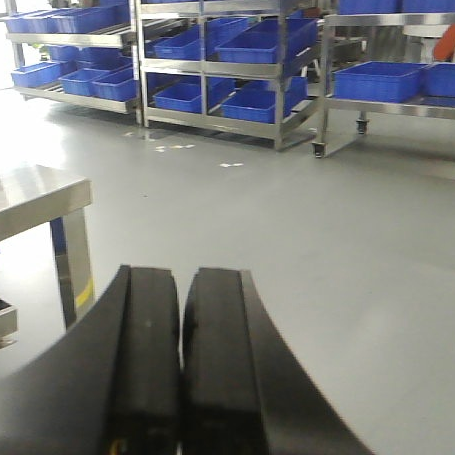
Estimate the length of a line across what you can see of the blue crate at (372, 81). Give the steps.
Physical size ≈ 48.1 cm
Edge pixels: (335, 80), (421, 83)
Size in pixels = √((421 − 335)² + (83 − 80)²) = 86 px
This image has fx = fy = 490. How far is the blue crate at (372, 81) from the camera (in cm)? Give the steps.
Depth = focal length × physical size / size in pixels = 490 × 48.1 / 86 = 274.1 cm
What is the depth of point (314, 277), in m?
1.777
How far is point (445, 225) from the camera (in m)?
2.112
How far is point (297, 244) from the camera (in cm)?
201.6
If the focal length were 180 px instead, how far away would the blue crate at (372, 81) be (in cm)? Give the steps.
Depth = focal length × physical size / size in pixels = 180 × 48.1 / 86 = 100.7 cm
